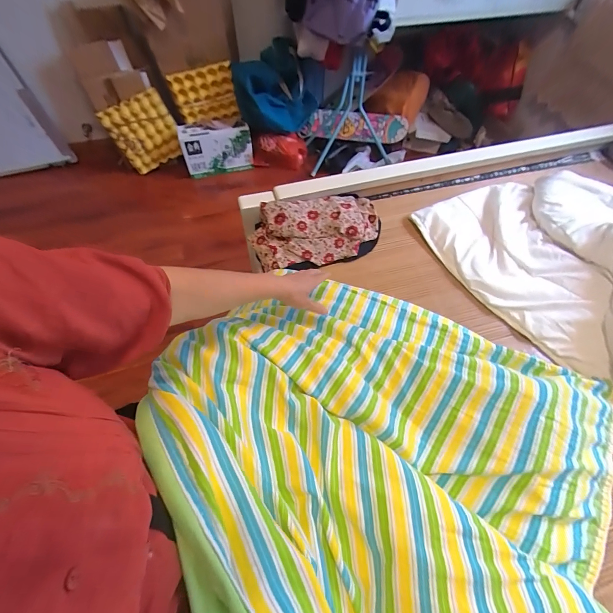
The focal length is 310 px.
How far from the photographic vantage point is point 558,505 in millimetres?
498

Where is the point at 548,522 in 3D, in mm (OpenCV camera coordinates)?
(393, 350, 497)

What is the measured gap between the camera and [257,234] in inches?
31.93

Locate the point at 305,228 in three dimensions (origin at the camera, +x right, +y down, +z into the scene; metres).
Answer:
(-0.002, -0.194, 0.763)

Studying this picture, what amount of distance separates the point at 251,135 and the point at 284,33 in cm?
49.5

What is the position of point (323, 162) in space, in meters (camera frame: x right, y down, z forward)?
(0.088, -0.761, 1.624)

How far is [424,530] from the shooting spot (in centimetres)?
43.9

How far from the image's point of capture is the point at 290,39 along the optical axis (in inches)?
57.99

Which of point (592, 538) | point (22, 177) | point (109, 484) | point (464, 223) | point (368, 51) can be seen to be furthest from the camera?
point (22, 177)

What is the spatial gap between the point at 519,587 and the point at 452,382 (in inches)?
11.25

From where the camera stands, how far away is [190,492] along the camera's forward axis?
383mm

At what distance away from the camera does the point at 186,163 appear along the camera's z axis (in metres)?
1.52

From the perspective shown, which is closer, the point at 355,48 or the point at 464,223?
the point at 464,223

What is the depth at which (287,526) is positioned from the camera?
1.354 feet

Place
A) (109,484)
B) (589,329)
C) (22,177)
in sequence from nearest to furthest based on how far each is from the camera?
(109,484) → (589,329) → (22,177)

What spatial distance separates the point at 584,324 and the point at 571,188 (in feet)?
1.54

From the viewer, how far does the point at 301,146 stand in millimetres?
1607

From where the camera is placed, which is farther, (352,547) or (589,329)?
(589,329)

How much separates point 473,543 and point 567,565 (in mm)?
192

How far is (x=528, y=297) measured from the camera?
744mm

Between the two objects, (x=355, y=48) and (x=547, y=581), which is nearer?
(x=547, y=581)

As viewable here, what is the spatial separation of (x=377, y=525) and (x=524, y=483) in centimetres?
26.7

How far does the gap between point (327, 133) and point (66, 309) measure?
1.68 m
